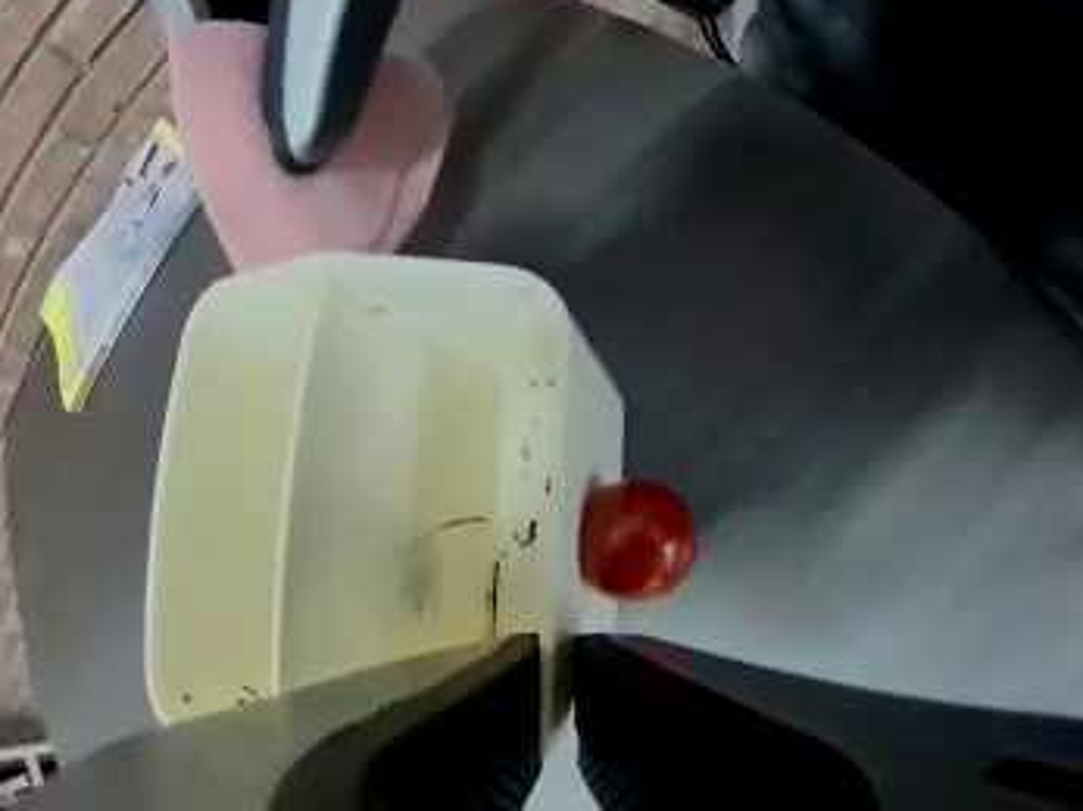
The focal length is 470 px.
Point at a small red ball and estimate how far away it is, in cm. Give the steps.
Position in the image: (632, 541)
Edges: (638, 481), (638, 600)
Size in pixels = 600 - 481 = 119 px
Physical size ≈ 3.2 cm
Distance = focal length · physical size / size in pixels = 470 · 3.2 / 119 = 12.6 cm
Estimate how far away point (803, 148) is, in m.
0.174
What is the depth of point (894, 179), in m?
0.159
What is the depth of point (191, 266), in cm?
31.1
